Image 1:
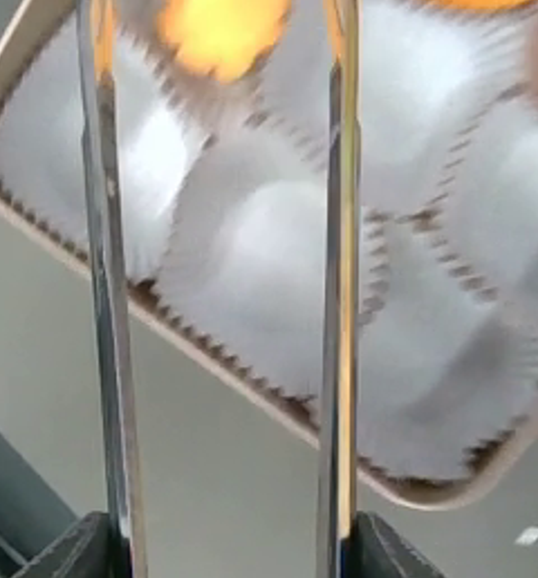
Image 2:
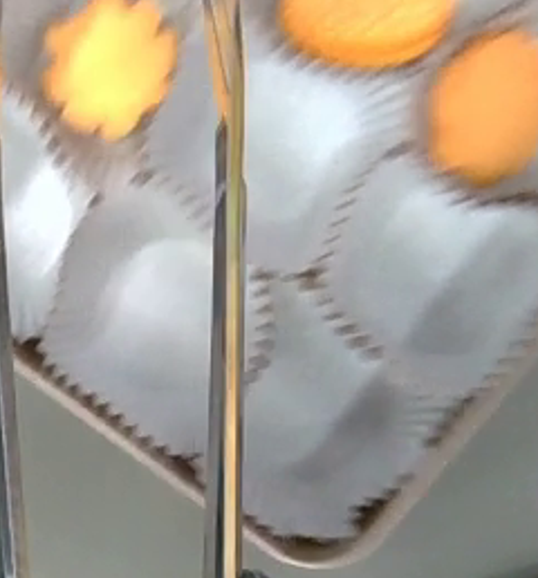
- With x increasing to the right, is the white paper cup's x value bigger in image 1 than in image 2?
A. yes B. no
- A.
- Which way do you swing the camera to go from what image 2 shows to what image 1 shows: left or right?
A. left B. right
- A.
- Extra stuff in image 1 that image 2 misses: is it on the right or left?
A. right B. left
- B.
